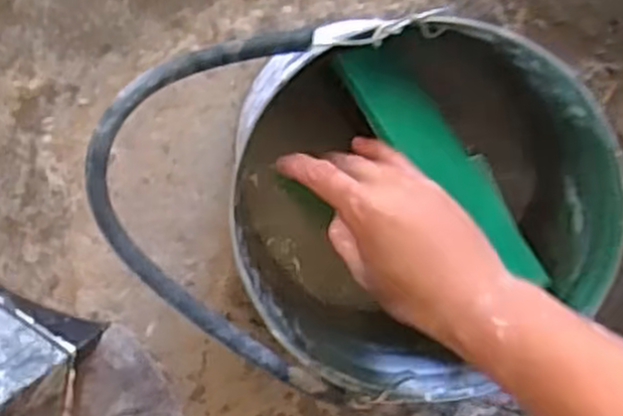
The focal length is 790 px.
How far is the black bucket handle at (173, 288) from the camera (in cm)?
51.2
